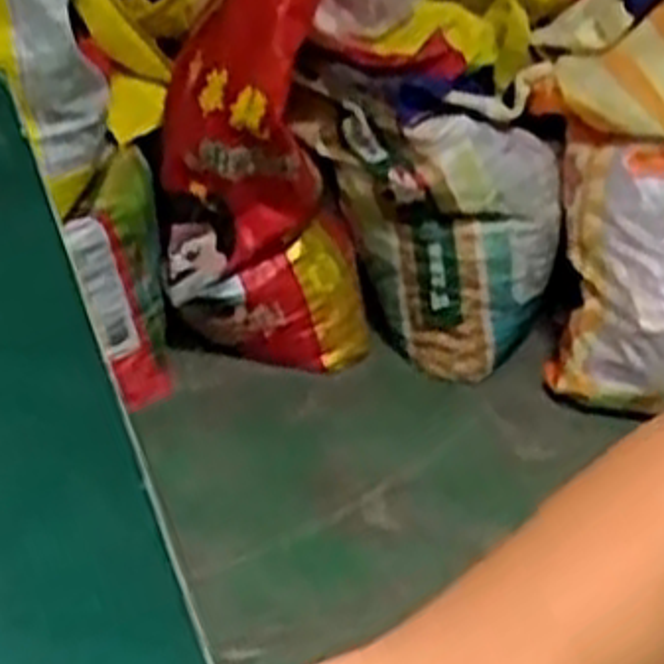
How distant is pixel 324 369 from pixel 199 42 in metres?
0.463

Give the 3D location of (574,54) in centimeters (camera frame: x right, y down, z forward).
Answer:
(29.4, -33.9, 175.2)

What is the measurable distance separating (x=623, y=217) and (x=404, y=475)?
1.326 feet

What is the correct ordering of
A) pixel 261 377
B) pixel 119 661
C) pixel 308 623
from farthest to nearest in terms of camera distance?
pixel 261 377 > pixel 308 623 > pixel 119 661

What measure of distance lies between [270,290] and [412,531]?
384mm

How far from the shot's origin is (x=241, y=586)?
4.840 feet

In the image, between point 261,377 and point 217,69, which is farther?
point 261,377

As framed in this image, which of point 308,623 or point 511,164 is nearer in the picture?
point 308,623

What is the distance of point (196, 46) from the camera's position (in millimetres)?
1723

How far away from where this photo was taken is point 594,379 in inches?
68.29

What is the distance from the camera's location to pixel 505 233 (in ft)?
5.884

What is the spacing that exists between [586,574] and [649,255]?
137.6 centimetres

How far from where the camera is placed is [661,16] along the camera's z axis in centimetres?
171.4

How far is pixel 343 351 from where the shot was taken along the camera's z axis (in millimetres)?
1865

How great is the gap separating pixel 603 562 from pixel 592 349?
1.378 m

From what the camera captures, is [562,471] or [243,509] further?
[562,471]

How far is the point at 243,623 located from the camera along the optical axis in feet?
4.763

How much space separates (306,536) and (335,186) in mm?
487

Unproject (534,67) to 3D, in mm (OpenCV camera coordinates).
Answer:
(263, -345, 1868)

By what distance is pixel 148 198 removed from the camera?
5.650 feet

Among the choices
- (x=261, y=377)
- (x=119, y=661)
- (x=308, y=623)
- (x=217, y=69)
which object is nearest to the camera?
(x=119, y=661)

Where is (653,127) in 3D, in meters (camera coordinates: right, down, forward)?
(0.374, -0.238, 1.680)

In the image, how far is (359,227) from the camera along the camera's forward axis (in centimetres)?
180.6
